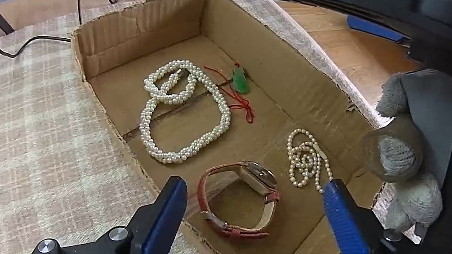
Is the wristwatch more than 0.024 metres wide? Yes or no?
yes

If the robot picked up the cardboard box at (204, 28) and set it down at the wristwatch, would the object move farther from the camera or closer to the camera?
closer

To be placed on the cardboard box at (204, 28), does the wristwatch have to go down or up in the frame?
up

